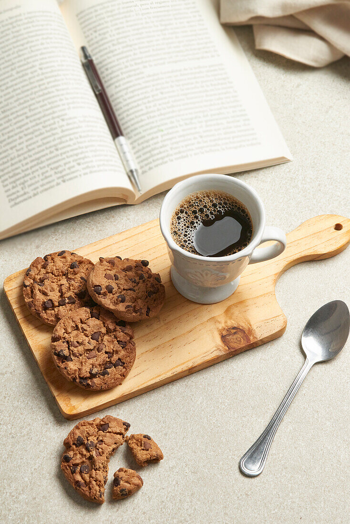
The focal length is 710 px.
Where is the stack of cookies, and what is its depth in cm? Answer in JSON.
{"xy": [92, 312], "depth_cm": 52.4}
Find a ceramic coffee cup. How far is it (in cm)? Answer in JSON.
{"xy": [217, 268], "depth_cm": 48.7}
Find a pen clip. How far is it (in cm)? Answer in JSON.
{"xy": [92, 77], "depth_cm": 63.0}
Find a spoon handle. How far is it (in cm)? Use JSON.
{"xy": [267, 435], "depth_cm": 51.6}
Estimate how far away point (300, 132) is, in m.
0.658
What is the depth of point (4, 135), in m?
0.600
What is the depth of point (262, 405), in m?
0.530
